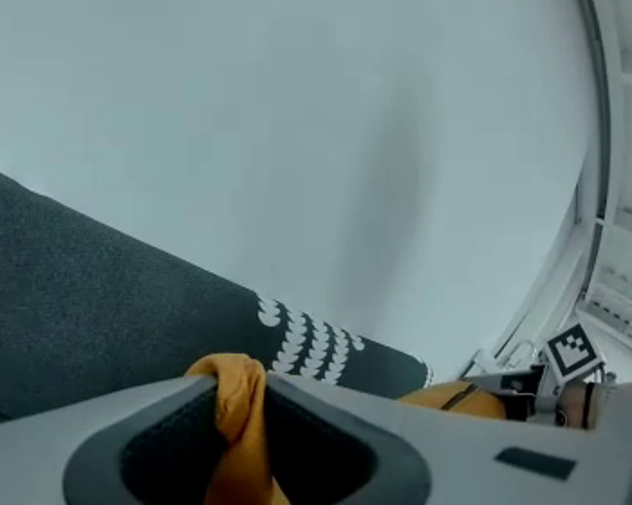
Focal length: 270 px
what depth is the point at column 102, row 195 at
28.3cm
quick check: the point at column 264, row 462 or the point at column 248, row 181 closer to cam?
the point at column 264, row 462
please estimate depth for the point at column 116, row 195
29.4cm
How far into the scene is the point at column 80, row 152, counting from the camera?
24.9cm
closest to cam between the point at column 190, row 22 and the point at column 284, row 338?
the point at column 190, row 22
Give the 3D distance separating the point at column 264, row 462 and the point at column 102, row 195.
36.3cm
